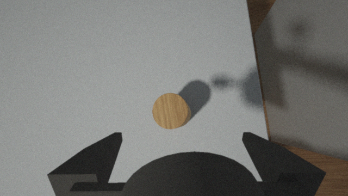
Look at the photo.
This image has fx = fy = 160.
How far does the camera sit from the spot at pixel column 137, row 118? 34.0 cm
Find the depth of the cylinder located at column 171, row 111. 24.3 cm
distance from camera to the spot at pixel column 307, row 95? 70.0 cm
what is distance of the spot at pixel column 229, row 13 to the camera 34.1 cm
